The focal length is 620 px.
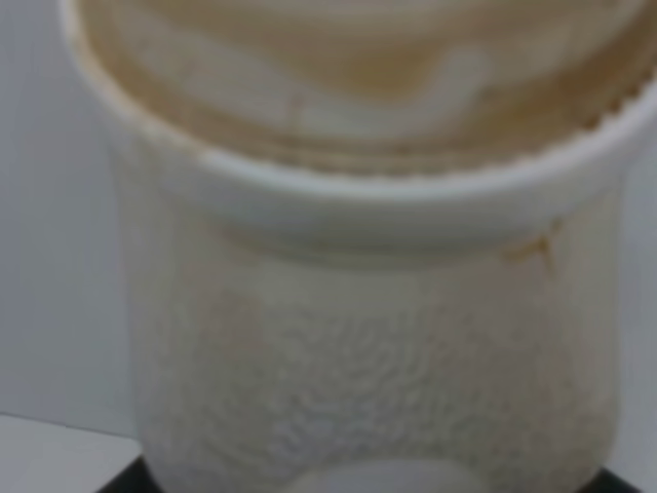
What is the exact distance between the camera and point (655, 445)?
0.311 meters

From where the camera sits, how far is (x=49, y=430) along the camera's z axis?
50.9 cm

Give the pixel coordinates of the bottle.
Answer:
(370, 340)
